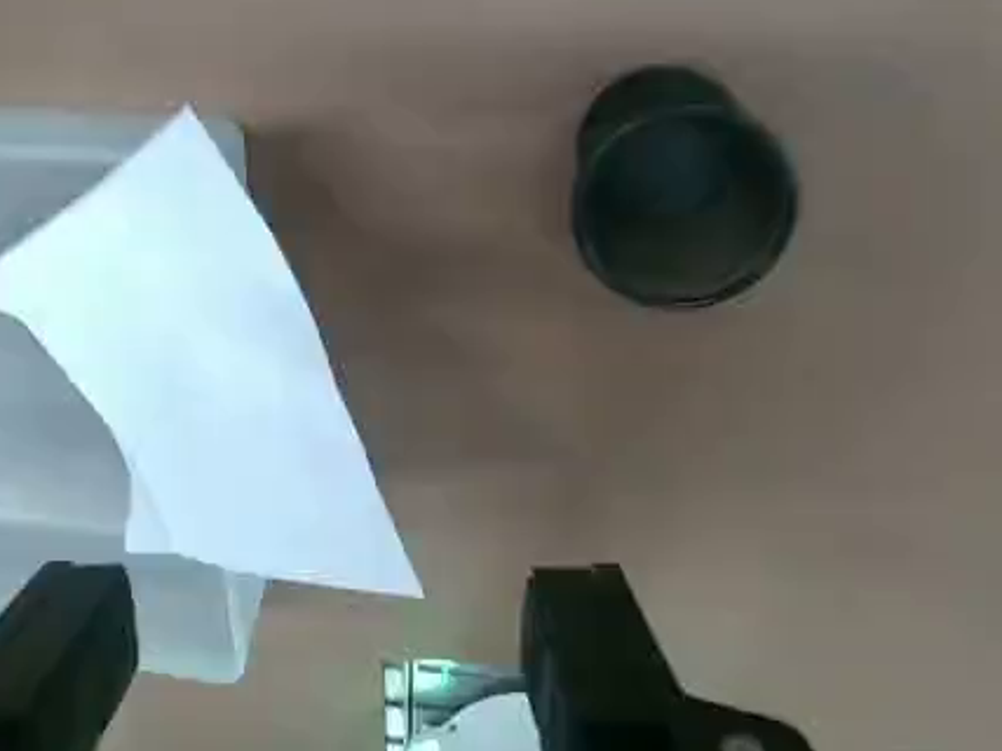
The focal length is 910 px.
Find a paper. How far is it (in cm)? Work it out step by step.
Position in the image: (158, 287)
Opposite edges: (79, 197), (318, 582)
Apparent span = sqrt((318 - 79)^2 + (582 - 197)^2) = 453 px
Physical span: about 21.3 cm
Distance = focal length * physical span / apparent span = 910 * 21.3 / 453 = 42.8 cm
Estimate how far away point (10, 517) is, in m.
0.64
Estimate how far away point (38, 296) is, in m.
0.51
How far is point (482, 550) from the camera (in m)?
0.59
